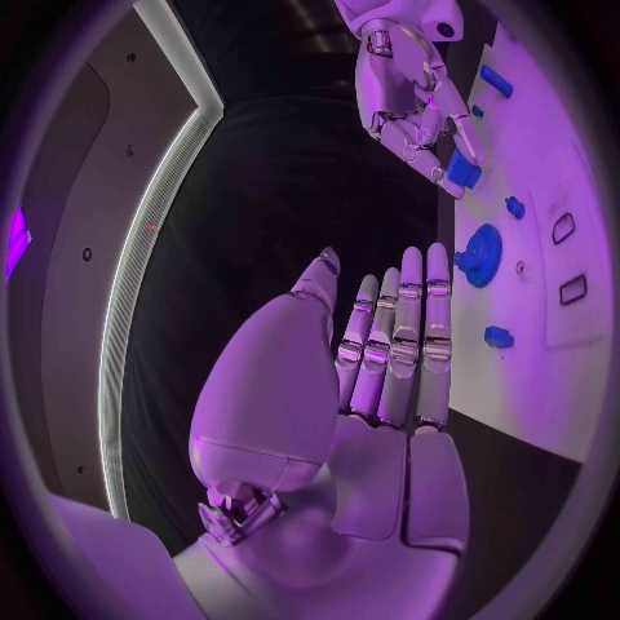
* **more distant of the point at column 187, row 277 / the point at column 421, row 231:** the point at column 187, row 277
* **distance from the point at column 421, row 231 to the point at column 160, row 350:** 124 cm
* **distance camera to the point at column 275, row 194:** 66 cm
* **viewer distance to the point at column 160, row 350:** 68 cm
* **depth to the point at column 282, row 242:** 63 cm
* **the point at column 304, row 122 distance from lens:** 69 cm
